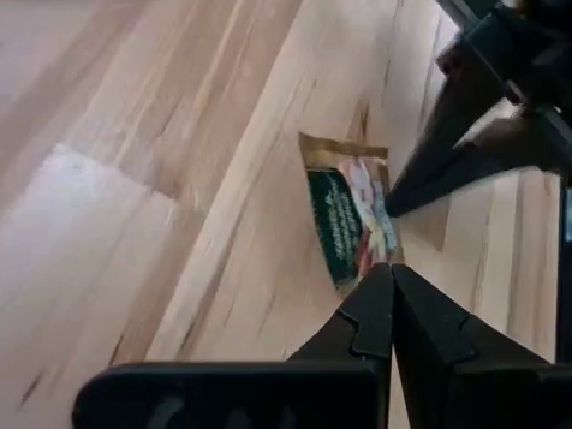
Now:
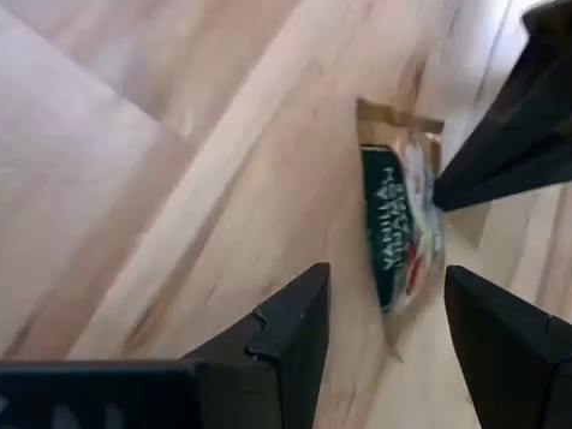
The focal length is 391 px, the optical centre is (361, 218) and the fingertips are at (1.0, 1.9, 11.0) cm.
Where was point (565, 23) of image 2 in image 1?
[452, 62]
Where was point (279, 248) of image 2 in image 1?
[274, 269]
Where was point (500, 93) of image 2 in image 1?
[429, 119]
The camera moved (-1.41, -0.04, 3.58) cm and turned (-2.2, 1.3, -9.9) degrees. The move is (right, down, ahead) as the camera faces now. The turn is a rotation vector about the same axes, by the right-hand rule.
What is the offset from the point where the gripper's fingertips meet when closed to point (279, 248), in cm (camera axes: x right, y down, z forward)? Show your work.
Match in image 1: (274, 269)
Lens distortion: small
With the camera's turn undone = (274, 269) rotated by (2.2, -1.3, 9.9) degrees = (259, 238)
Shift in x = 259 - 279 = -20 px
Pixels from centre = 259 - 361 = -102 px
Depth = (focal length * move right - pixels from centre * move ahead) / shift = (391 * (-1.41) - (-102) * 3.58) / (-20) = (-551.31 - (-365.16)) / (-20) = -186.15 / (-20) = 9.3 cm
Right of the camera = (x - centre x) * depth / focal length = (279 - 361) * 9.3 / 391 = -2.0 cm
Down from the camera = (y - centre y) * depth / focal length = (248 - 218) * 9.3 / 391 = 0.7 cm
From the fingertips = (right, down, depth) - fingertips = (-2.0, 0.7, 9.3) - (1.0, 1.9, 11.0) = (-3.0, -1.2, -1.7) cm
Would the fingertips close on that exact spot? maybe
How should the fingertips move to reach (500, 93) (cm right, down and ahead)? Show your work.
Match in image 1: (429, 119)
Lens distortion: small
With the camera's turn undone = (429, 119) rotated by (2.2, -1.3, 9.9) degrees = (438, 116)
Shift in x = 438 - 500 = -62 px
Pixels from centre = 438 - 361 = 77 px
Depth = (focal length * move right - pixels from centre * move ahead) / shift = (391 * (-1.41) - 77 * 3.58) / (-62) = (-551.31 - 275.66) / (-62) = -826.97 / (-62) = 13.3 cm
Right of the camera = (x - centre x) * depth / focal length = (500 - 361) * 13.3 / 391 = 4.7 cm
Down from the camera = (y - centre y) * depth / focal length = (93 - 218) * 13.3 / 391 = -4.3 cm
From the fingertips = (right, down, depth) - fingertips = (4.7, -4.3, 13.3) - (1.0, 1.9, 11.0) = (3.7, -6.2, 2.3) cm
Would the fingertips close on that exact spot? no
